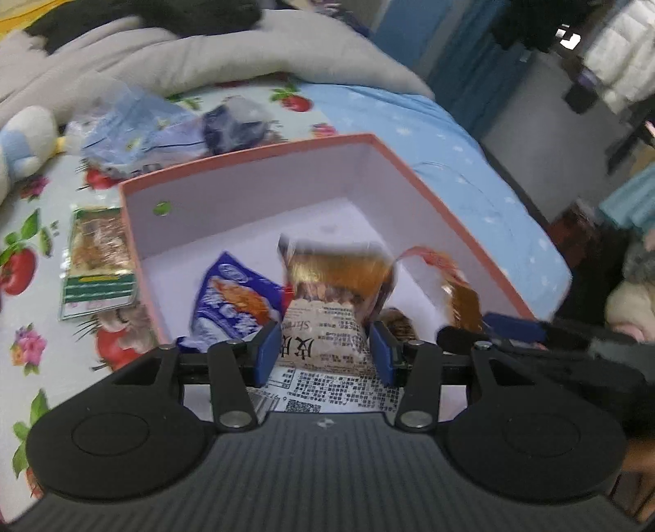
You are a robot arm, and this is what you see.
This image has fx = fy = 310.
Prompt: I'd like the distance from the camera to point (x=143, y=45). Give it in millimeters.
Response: About 427 millimeters.

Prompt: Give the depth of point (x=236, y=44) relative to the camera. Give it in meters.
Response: It's roughly 0.51 meters from the lens.

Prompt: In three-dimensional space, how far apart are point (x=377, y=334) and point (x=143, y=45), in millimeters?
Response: About 680 millimeters.

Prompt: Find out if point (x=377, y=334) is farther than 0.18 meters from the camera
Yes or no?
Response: No.

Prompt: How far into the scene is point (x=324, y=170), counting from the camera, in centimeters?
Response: The depth is 38 centimeters.

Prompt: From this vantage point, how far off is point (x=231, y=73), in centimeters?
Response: It's about 52 centimeters away.

